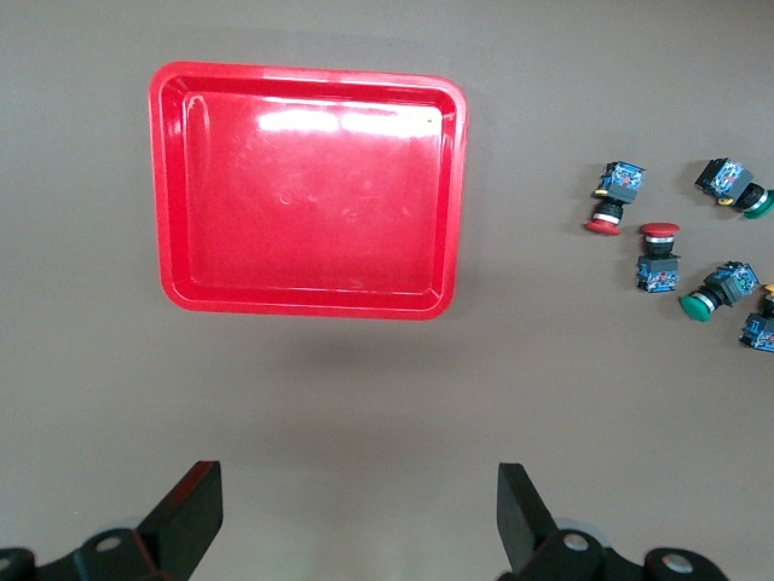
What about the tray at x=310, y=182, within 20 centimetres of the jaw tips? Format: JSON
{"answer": false}
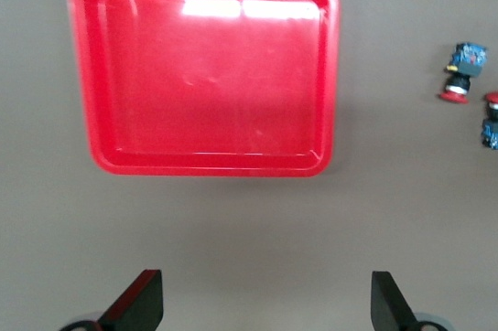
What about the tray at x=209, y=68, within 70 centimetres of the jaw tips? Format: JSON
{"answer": true}
